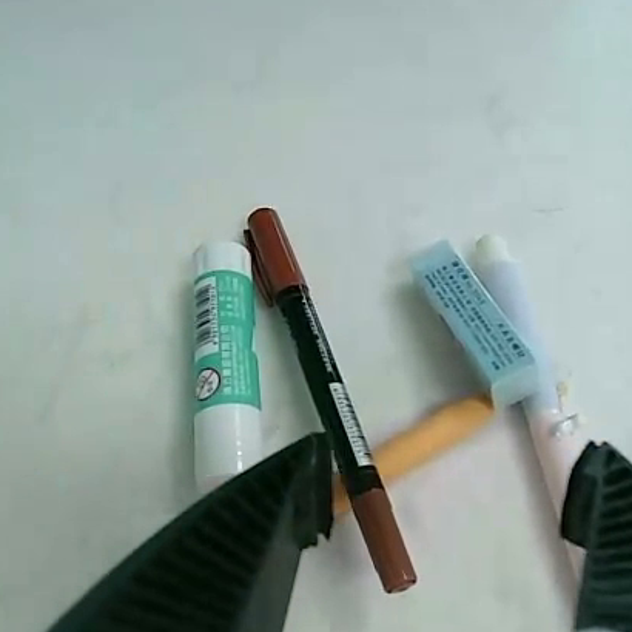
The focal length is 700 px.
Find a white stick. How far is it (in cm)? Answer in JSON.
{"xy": [517, 305], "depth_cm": 21.1}
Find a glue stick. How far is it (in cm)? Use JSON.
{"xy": [227, 363], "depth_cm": 19.6}
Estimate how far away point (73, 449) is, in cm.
20.8
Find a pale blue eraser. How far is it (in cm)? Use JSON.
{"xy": [475, 321], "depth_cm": 19.9}
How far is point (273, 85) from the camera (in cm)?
27.4
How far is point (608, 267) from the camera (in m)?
0.232
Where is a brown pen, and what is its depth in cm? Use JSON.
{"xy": [324, 390], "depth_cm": 19.3}
